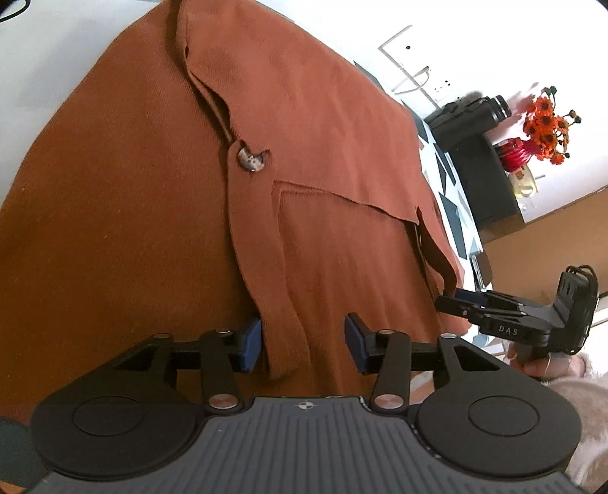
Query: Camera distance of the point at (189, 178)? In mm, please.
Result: Roughly 160 millimeters.
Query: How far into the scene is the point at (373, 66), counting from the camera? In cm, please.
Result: The point at (373, 66) sits about 48.9 centimeters away.
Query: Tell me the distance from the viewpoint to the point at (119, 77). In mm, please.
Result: Roughly 135 millimeters from the viewpoint.
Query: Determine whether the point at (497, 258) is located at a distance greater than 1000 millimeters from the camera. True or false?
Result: True.
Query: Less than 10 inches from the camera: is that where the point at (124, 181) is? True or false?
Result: True.
